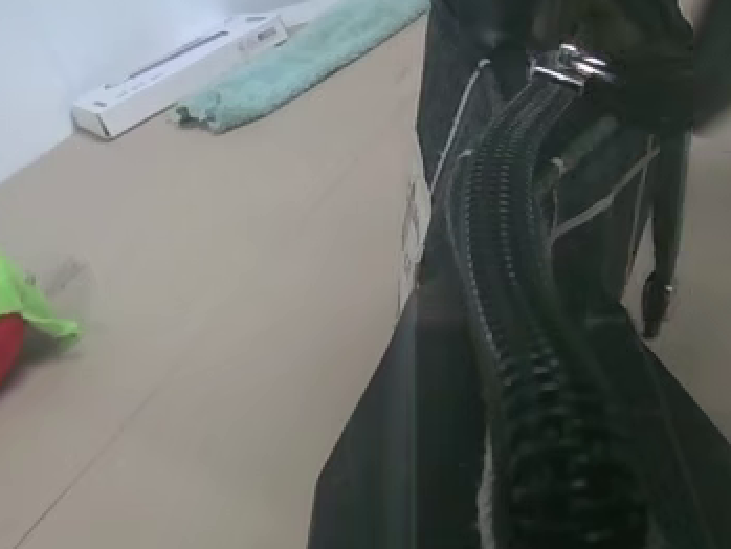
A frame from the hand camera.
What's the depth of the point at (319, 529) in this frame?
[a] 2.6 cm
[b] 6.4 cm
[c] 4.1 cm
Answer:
[b] 6.4 cm
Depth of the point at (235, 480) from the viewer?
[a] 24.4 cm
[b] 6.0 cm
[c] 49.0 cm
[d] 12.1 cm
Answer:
[a] 24.4 cm
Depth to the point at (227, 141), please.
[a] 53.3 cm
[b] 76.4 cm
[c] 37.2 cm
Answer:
[a] 53.3 cm
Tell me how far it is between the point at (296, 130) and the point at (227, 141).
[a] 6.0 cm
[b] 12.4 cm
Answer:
[a] 6.0 cm
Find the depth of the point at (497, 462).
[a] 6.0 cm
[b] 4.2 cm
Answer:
[a] 6.0 cm
